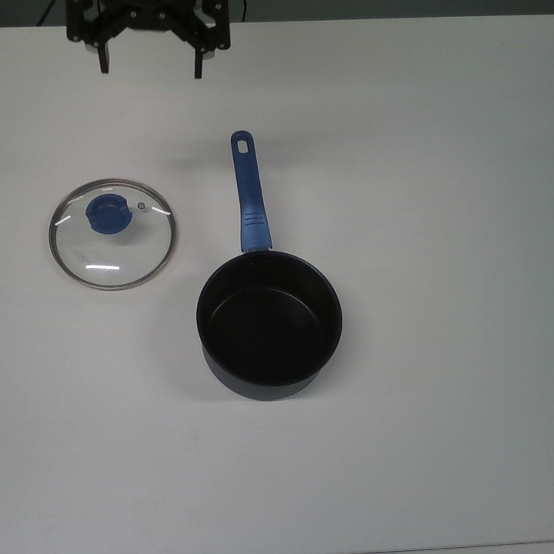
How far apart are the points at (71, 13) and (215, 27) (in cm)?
13.0
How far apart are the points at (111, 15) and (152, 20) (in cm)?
4.4
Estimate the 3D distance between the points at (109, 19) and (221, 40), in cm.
10.5
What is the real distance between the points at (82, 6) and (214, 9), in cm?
11.7
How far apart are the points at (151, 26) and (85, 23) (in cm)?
6.6
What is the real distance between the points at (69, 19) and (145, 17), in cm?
6.9
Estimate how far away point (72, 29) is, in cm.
63.2
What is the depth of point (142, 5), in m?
0.573
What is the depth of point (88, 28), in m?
0.644
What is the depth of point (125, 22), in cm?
61.6
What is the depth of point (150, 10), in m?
0.612
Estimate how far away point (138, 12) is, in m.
0.607
